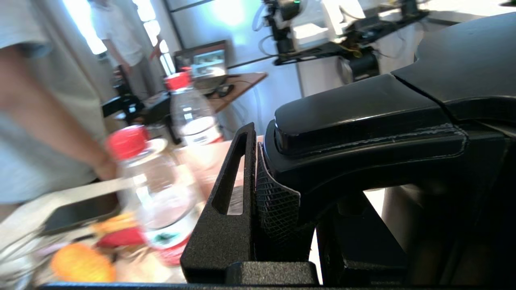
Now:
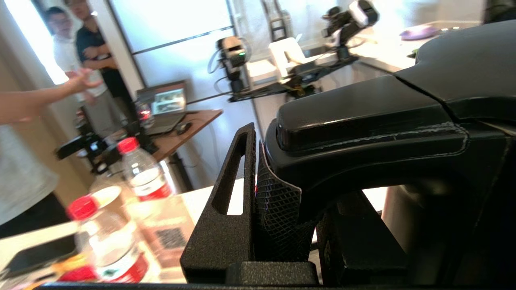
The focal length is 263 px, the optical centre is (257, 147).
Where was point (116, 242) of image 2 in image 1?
[170, 198]
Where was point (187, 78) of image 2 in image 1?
[228, 38]
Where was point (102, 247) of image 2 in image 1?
[152, 203]
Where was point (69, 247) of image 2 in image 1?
[110, 207]
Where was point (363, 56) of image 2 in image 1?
[435, 11]
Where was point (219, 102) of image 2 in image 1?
[263, 65]
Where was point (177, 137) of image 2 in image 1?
[220, 99]
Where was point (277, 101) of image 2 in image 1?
[324, 67]
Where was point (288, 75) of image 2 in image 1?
[345, 33]
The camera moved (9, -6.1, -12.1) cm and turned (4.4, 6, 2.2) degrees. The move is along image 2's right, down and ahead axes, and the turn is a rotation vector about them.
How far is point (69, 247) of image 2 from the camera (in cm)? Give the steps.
Same point in image 1: (110, 207)
Lens distortion: small
With the camera's turn undone = (110, 207) rotated by (-4.4, -6, -2.2) degrees = (71, 240)
Parallax in y = 240 - 247 = -7 px, too small to triangulate
Depth ≈ 58.4 cm
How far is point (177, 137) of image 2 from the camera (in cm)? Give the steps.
Same point in image 1: (220, 99)
Lens distortion: small
With the camera's turn undone = (220, 99) rotated by (-4.4, -6, -2.2) degrees = (190, 121)
Parallax in y = 121 - 137 = -16 px
Pixels from centre = 121 - 147 = -26 px
Depth = (focal length * move down - pixels from centre * move ahead) / parallax = (263 * (-6.1) - (-26) * (-12.1)) / (-16) = (-1604.3 - 314.6) / (-16) = -1918.9 / (-16) = 119.9 cm
